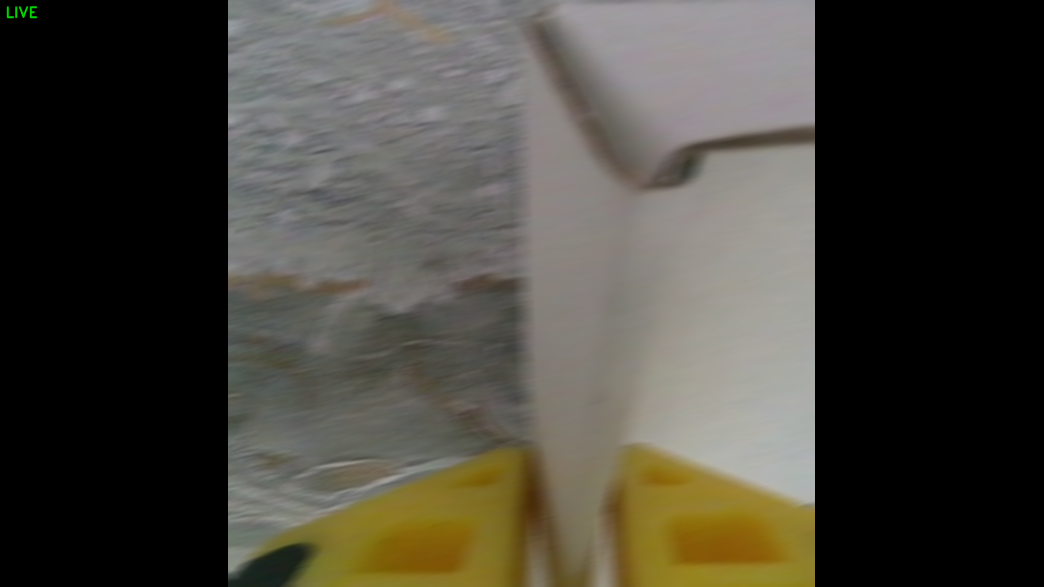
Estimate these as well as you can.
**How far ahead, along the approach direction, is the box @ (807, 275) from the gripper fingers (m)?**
In the pointing direction, the distance still to close between the jaws and the box @ (807, 275) is 0.040 meters.

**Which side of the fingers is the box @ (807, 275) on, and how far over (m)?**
The side offset from the fingertips to the box @ (807, 275) works out to 0.047 meters right.

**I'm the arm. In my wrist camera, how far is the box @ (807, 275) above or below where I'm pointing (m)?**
In the wrist view, the vertical jog that puts the tool tip in line with the box @ (807, 275) is 0.013 meters up.

